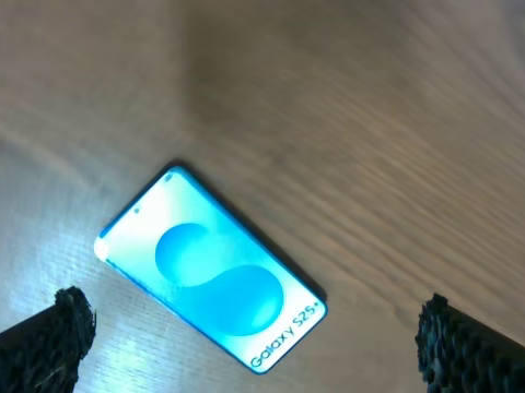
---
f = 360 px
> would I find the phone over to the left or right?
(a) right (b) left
b
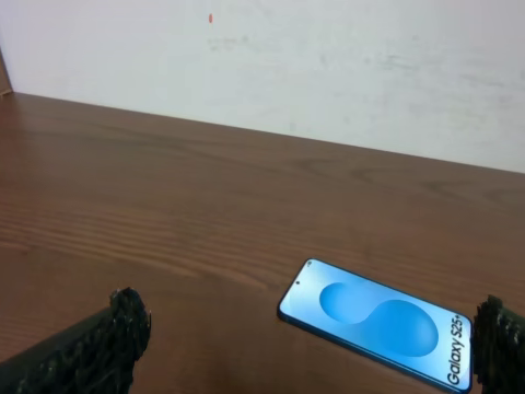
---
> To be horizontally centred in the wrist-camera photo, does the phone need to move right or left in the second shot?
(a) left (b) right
a
